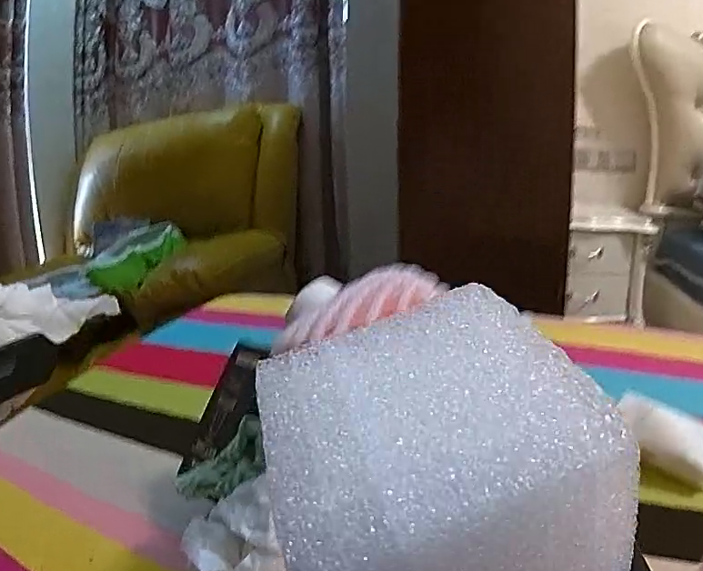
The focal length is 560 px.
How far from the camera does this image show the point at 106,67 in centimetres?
203.4

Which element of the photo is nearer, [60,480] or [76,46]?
[60,480]

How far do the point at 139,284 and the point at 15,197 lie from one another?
758mm

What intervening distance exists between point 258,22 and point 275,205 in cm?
72.8

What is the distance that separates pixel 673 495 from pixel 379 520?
0.269 m

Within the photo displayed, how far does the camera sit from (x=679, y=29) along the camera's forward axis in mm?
1714

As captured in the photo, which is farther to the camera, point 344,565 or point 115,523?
point 115,523

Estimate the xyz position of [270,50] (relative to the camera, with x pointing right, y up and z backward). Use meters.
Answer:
(-0.322, 0.854, -1.902)

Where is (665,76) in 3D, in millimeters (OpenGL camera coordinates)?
(1039, 798, -1670)

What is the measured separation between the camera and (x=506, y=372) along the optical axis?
8.2 cm

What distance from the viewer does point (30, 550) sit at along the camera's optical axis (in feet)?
0.890

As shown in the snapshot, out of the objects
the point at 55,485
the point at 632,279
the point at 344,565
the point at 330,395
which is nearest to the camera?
the point at 344,565

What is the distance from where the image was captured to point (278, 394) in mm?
92

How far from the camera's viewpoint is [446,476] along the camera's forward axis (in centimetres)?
6.9

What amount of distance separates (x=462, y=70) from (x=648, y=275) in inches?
55.53

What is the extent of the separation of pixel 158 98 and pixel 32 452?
1.942 metres

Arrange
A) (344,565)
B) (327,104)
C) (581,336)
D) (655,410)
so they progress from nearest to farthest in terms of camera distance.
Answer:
(344,565) < (655,410) < (581,336) < (327,104)

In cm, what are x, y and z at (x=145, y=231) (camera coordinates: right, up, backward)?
(-59.3, 17.4, -154.0)

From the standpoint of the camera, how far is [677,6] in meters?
1.701

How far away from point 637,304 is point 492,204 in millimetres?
1098

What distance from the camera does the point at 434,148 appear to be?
845 mm

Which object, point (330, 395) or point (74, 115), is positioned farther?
point (74, 115)

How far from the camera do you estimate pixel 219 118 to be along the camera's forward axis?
69.67 inches
